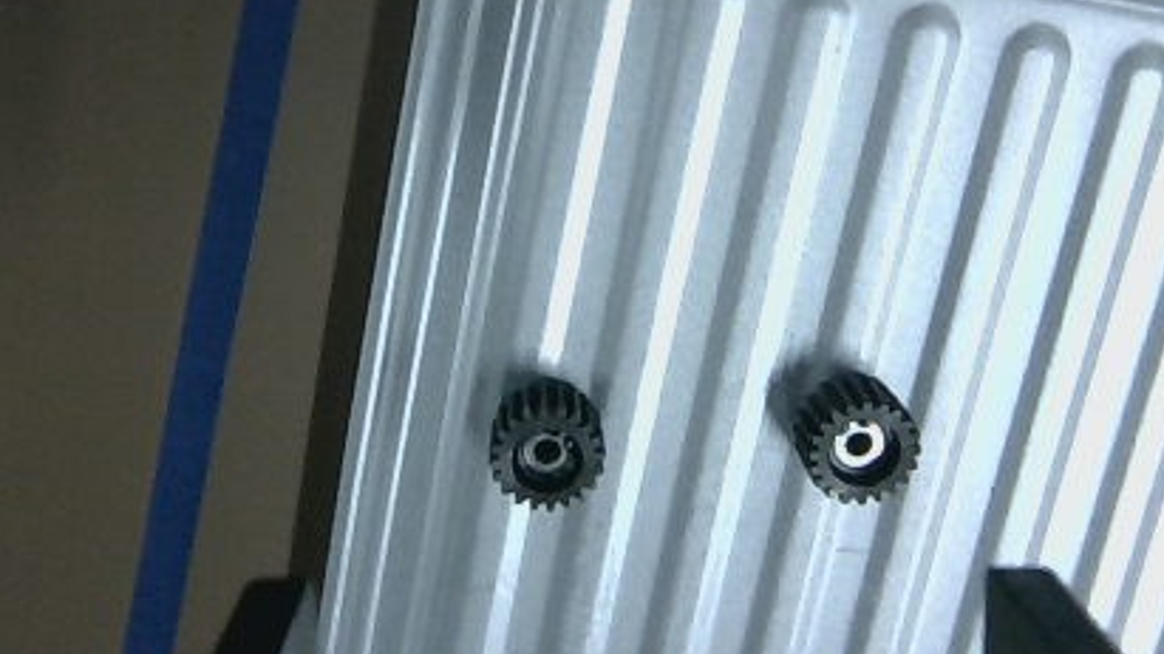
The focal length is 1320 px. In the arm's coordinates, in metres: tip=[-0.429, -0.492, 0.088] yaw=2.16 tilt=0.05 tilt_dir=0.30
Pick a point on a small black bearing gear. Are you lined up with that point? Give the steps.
Small black bearing gear: pixel (545, 431)
Where the gripper would land: (616, 375)
Gap right in the picture ≈ -0.014 m
Gap up in the picture ≈ -0.008 m
Picture right, in the arm's axes = (cos(yaw), sin(yaw)) = (cos(2.16), sin(2.16)) = (-0.556, 0.831)
Picture up, in the arm's axes = (-sin(yaw), cos(yaw)) = (-0.831, -0.556)
Move = gap right · picture right + gap up · picture up = -0.014 · (-0.556, 0.831) + (-0.008) · (-0.831, -0.556) = (0.014, -0.007) m
Target = tip + move = (-0.429, -0.492) + (0.014, -0.007) = (-0.415, -0.499) m
Distance to move = √(0.014² + (-0.007)²) = 0.016 m
Lined up (within 0.02 m)? 0.016 < 0.02, so yes
